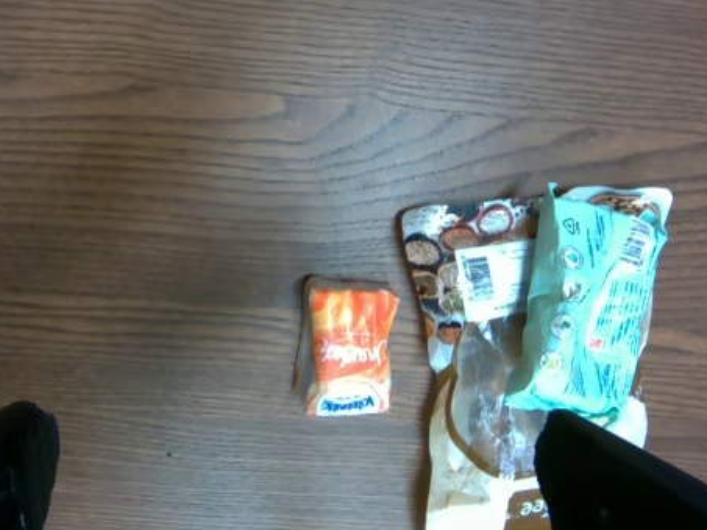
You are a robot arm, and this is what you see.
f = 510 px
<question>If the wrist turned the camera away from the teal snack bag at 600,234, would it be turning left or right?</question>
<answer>left</answer>
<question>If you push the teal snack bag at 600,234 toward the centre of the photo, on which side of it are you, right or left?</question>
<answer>right</answer>
